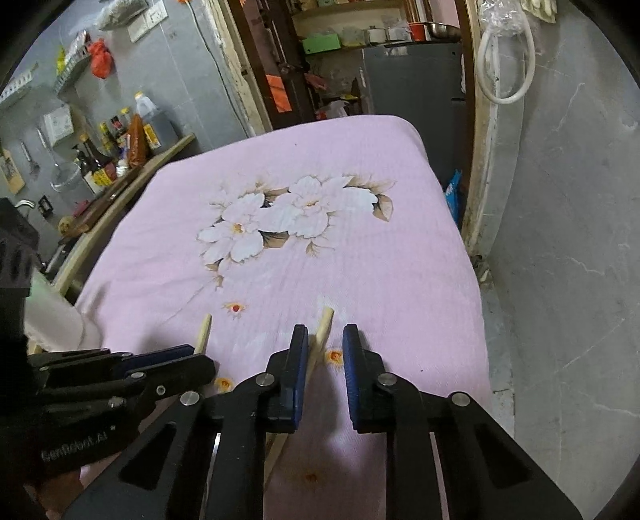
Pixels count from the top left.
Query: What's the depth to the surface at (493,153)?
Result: About 574 millimeters.
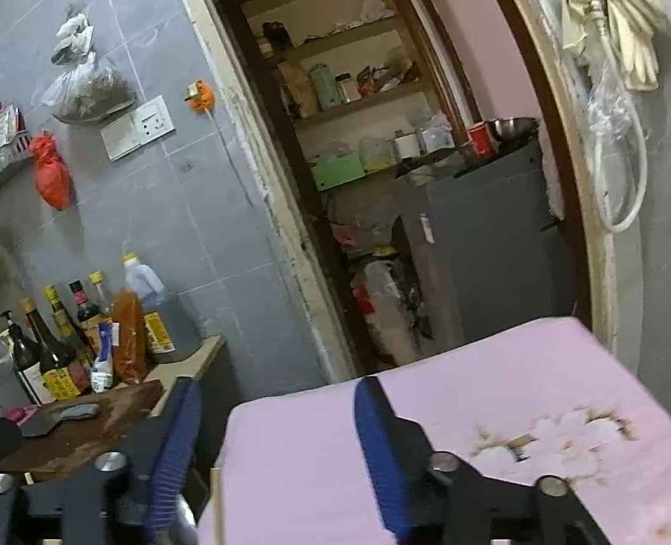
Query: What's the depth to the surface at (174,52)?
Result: About 687 millimeters.
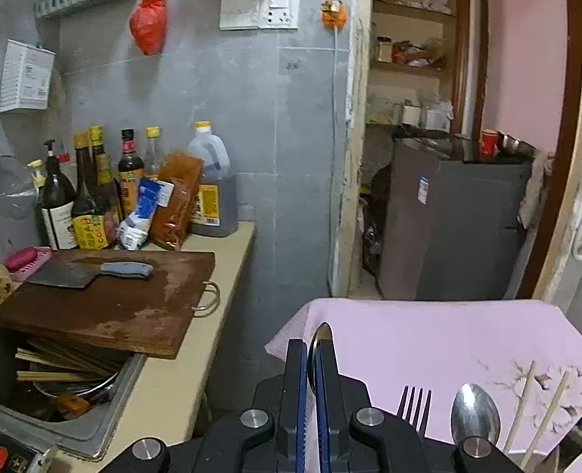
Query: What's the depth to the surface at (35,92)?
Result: About 554 millimeters.
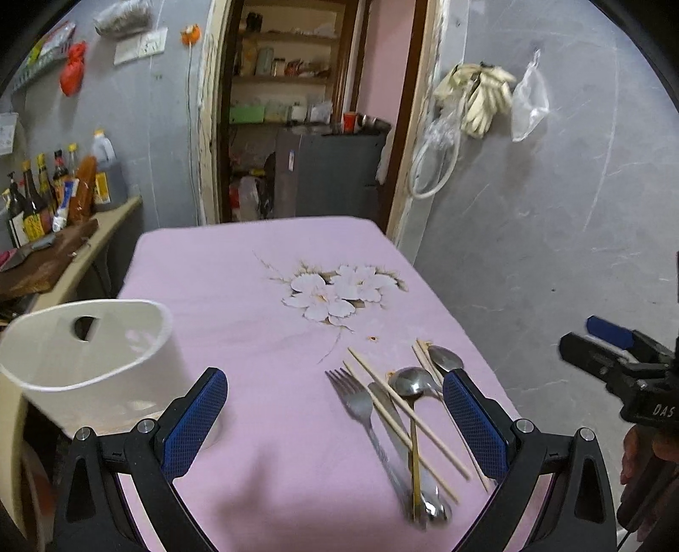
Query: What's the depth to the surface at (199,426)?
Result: About 78 millimeters.
